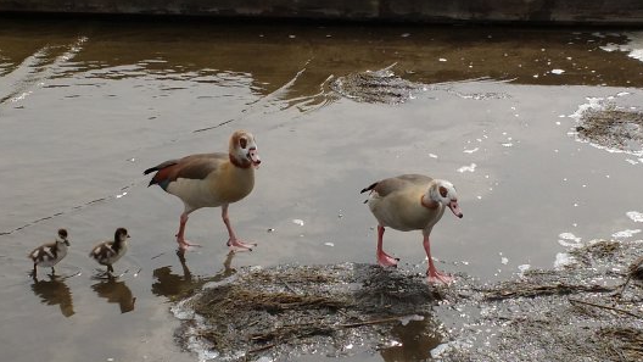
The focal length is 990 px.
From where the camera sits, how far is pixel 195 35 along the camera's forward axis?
14.5m

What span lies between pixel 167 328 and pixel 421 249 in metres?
2.32

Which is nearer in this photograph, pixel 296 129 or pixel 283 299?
pixel 283 299

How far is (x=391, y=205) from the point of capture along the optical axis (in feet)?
24.7

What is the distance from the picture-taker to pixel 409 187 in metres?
7.53

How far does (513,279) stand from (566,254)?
2.14 feet

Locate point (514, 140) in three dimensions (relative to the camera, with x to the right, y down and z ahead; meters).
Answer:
(2.01, -0.42, 10.33)

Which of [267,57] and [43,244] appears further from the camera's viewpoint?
[267,57]

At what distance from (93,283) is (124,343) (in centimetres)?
105

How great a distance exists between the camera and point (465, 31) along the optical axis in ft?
46.5

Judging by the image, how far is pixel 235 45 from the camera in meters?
14.0

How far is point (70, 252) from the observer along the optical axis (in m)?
8.26

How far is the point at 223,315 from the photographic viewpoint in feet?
23.6

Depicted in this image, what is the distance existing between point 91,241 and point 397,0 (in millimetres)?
7277

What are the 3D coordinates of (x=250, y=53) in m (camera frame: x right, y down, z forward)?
(-0.98, -1.77, 13.66)

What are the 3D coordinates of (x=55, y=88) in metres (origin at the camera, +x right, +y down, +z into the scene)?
(-3.34, -1.16, 12.37)

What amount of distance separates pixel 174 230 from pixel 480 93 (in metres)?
4.71

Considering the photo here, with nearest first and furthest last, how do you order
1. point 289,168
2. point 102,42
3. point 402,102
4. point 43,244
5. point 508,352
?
point 508,352, point 43,244, point 289,168, point 402,102, point 102,42

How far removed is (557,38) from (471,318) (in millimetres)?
7555

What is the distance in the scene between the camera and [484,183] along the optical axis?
30.7 feet

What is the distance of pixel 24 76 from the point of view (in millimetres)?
12867

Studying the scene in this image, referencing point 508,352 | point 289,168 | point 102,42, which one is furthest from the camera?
point 102,42
